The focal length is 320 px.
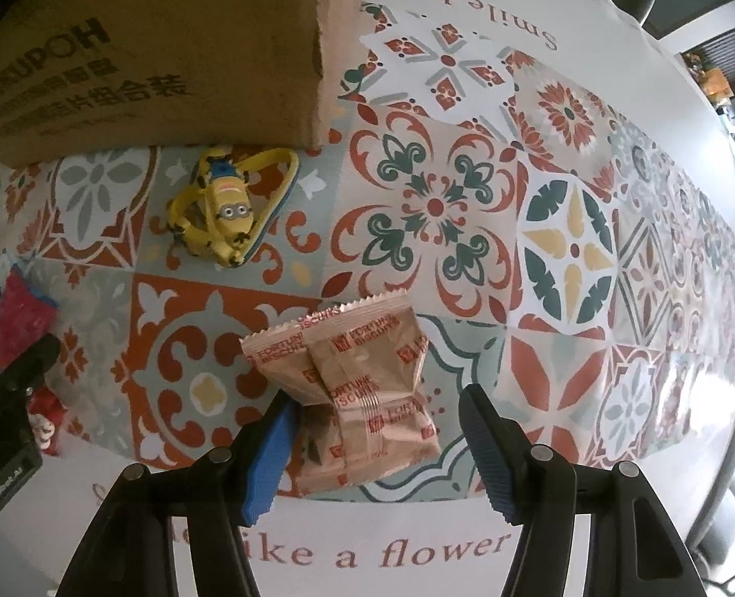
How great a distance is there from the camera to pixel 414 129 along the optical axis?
0.142 m

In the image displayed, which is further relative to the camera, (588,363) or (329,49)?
(588,363)

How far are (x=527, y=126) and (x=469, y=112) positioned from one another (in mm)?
40

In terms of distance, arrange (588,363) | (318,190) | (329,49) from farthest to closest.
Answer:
(588,363), (318,190), (329,49)

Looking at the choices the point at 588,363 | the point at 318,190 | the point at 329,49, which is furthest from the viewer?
the point at 588,363

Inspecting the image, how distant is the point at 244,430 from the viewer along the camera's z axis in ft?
0.284

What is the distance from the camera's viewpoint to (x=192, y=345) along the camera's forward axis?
0.419 ft

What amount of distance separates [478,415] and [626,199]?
204mm

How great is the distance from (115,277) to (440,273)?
16.0 cm

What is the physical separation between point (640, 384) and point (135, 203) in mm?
346

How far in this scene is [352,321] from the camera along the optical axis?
11.3 centimetres

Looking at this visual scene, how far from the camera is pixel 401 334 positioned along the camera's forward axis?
0.114 metres

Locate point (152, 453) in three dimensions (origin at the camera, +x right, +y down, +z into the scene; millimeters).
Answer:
(-113, 79, 123)

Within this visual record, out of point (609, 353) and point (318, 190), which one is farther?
point (609, 353)

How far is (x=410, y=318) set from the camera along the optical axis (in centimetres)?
11.7

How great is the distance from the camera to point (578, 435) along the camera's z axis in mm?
160

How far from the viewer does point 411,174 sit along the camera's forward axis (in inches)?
5.57

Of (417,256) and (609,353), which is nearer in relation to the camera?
(417,256)

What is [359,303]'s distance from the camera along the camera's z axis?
116 mm

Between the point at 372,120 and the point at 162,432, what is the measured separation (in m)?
0.186

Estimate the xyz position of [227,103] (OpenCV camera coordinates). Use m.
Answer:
(-0.049, -0.068, 0.087)

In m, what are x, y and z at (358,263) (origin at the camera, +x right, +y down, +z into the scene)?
(-0.004, -0.015, 0.138)

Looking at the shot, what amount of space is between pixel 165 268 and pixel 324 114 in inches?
3.79
